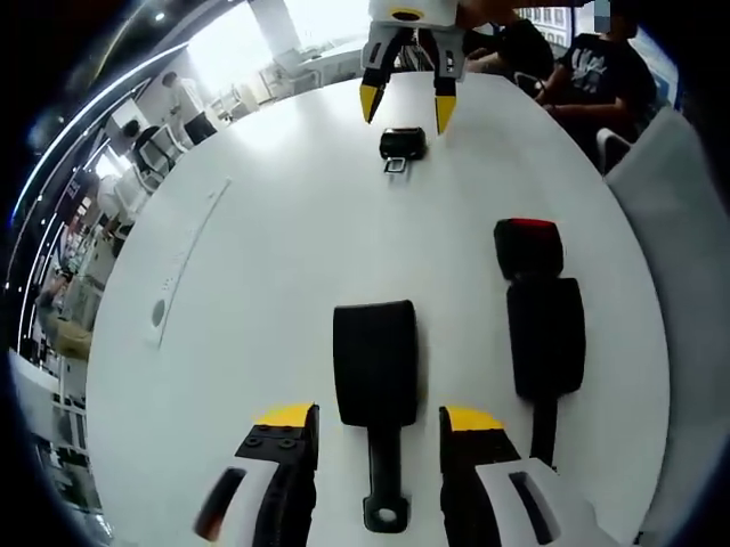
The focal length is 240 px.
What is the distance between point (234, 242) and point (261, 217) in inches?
1.69

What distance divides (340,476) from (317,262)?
0.17 metres

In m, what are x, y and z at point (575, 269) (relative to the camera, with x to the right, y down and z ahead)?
(0.168, -0.018, 0.152)

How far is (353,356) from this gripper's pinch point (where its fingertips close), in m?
0.03

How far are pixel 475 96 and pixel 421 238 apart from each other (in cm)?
36.8

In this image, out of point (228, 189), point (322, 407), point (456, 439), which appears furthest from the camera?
point (228, 189)

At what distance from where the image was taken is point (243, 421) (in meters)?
0.15

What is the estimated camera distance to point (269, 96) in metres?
2.51

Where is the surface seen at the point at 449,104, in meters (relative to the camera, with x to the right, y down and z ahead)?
(0.075, -0.190, 0.182)

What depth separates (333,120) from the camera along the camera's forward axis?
0.33m

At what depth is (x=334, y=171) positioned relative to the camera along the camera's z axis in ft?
0.82

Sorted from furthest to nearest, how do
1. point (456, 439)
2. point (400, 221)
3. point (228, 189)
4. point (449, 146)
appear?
1. point (228, 189)
2. point (449, 146)
3. point (400, 221)
4. point (456, 439)

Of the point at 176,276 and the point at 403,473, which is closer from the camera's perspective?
the point at 403,473

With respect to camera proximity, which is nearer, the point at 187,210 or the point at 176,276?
the point at 176,276

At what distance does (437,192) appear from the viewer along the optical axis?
209 mm

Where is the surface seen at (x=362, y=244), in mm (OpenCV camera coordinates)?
(-11, -39, 198)

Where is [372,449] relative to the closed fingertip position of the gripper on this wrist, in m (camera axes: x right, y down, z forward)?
(-0.006, 0.038, 0.008)

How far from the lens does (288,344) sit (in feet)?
0.57

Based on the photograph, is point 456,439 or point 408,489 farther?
point 408,489

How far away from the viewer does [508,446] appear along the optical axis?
0.191 ft

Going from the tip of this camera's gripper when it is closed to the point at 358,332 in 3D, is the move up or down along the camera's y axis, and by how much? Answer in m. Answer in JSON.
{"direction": "up", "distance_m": 0.035}

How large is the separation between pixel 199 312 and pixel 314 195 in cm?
17.9

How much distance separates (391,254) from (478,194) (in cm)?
10.6

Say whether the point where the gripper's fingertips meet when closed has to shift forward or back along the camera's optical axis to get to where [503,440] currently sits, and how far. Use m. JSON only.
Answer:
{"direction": "back", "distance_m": 0.054}

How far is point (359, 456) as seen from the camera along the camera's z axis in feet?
0.43

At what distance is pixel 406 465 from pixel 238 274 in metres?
0.22

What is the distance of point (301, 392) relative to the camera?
0.509ft
